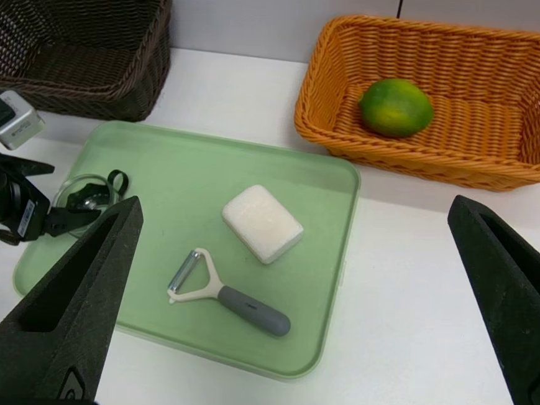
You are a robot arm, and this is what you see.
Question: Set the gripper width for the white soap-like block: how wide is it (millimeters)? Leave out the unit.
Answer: 61

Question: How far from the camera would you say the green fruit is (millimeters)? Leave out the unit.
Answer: 452

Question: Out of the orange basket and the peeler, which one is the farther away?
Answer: orange basket

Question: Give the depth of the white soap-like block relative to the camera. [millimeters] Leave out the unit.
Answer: 460

